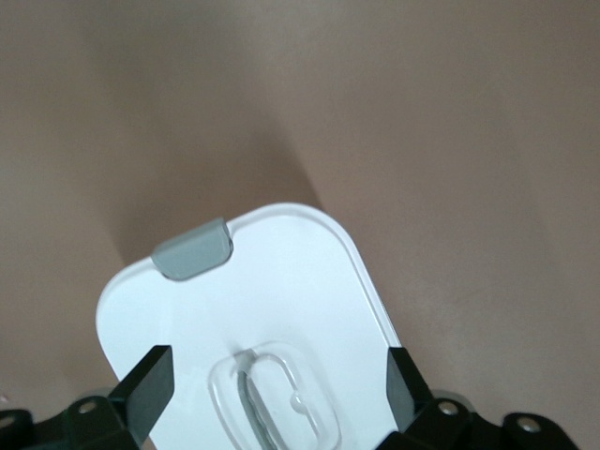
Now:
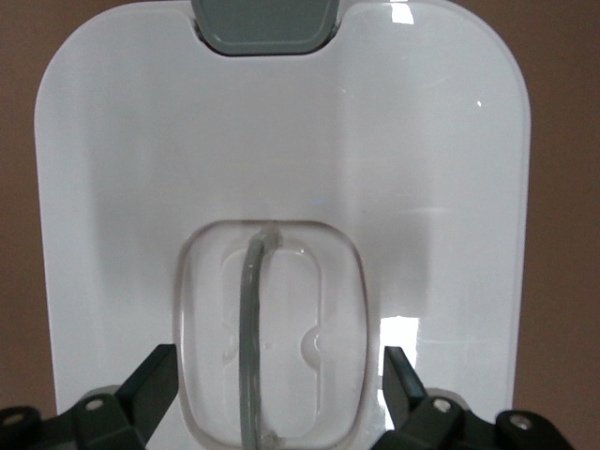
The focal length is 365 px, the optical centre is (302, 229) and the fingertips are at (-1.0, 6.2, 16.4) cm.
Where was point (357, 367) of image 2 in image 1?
[328, 402]
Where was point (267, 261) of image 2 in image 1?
[253, 369]
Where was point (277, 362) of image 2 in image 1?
[282, 418]
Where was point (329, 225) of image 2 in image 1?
[275, 340]
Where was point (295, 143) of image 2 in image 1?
[239, 308]
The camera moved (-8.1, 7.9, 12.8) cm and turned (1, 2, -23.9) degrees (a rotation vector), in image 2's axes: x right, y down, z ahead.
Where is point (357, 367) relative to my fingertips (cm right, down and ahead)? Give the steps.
Match in image 1: (328, 402)
Lens distortion: small
Corrected for the turn = (328, 402) rotated by (-1, -2, 23.9) degrees = (241, 403)
Parallax in x = 241 − 357 = -116 px
Pixels from centre = 241 − 302 = -61 px
Depth = (focal length × move right − pixels from centre × move ahead) / parallax = (365 × (-8.1) − (-61) × 12.8) / (-116) = (-2956.5 − (-780.8)) / (-116) = -2175.7 / (-116) = 18.8 cm
Right of the camera = (x − centre x) × depth / focal length = (357 − 302) × 18.8 / 365 = 2.8 cm
Down from the camera = (y − centre y) × depth / focal length = (367 − 229) × 18.8 / 365 = 7.1 cm
Offset = (right, down, depth) − fingertips = (2.8, 7.1, 18.8) − (-1.0, 6.2, 16.4) = (3.8, 0.9, 2.4) cm
Between the fingers? no
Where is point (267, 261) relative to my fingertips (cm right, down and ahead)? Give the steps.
Match in image 1: (253, 369)
Lens distortion: small
Corrected for the turn = (253, 369) rotated by (-1, -2, 23.9) degrees = (185, 342)
Parallax in x = 185 − 267 = -82 px
Pixels from centre = 185 − 302 = -117 px
Depth = (focal length × move right − pixels from centre × move ahead) / parallax = (365 × (-8.1) − (-117) × 12.8) / (-82) = (-2956.5 − (-1497.6)) / (-82) = -1458.9 / (-82) = 17.8 cm
Right of the camera = (x − centre x) × depth / focal length = (267 − 302) × 17.8 / 365 = -1.7 cm
Down from the camera = (y − centre y) × depth / focal length = (261 − 229) × 17.8 / 365 = 1.6 cm
Offset = (right, down, depth) − fingertips = (-1.7, 1.6, 17.8) − (-1.0, 6.2, 16.4) = (-0.7, -4.6, 1.4) cm
Between the fingers? no
